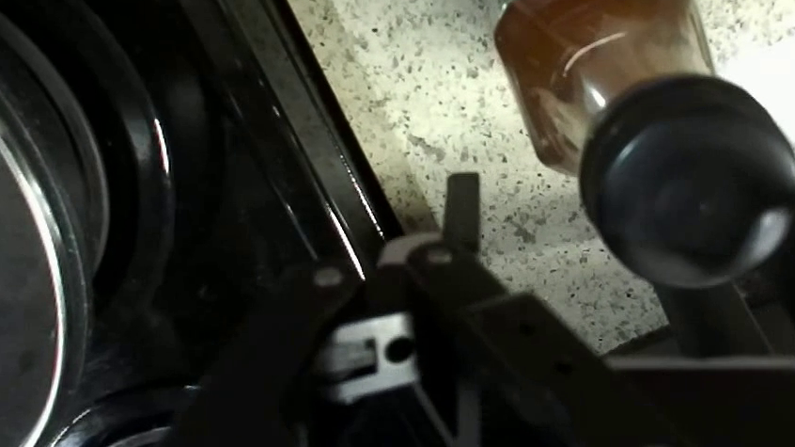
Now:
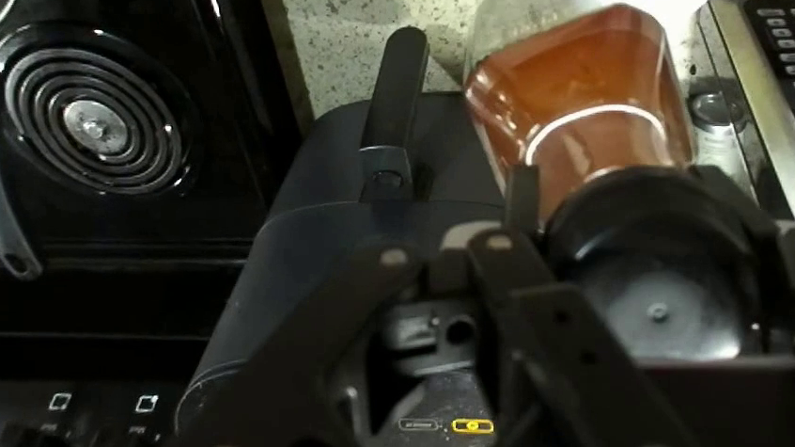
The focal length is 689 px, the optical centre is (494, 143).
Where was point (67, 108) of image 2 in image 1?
out of view
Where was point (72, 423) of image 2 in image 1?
out of view
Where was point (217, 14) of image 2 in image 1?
hidden
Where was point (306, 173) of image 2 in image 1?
out of view
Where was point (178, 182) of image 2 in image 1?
out of view
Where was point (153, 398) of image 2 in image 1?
out of view
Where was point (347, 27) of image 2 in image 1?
[551, 258]
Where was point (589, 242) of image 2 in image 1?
moved
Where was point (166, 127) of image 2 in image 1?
out of view
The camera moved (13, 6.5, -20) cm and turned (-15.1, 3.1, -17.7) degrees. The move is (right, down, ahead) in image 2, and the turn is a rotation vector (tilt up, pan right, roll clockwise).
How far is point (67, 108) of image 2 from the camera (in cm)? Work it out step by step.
Match in image 1: out of view, so can't triangulate
Estimated depth ≈ 57.7 cm
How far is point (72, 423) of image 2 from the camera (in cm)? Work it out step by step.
Match in image 1: out of view, so can't triangulate
Estimated depth ≈ 52.5 cm
